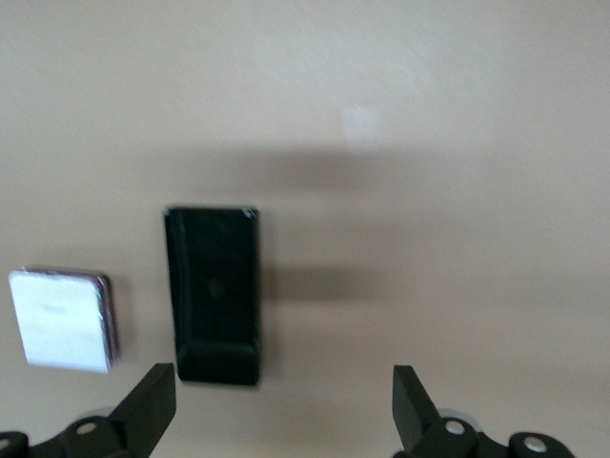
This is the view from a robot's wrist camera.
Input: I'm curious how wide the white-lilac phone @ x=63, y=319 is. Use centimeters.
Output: 8.0 centimeters.
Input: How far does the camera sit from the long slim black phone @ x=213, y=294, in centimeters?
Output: 28.9 centimeters.
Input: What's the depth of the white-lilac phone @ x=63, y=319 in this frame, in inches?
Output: 12.0 inches.
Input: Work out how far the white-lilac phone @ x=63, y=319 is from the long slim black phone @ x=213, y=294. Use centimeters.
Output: 13.4 centimeters.
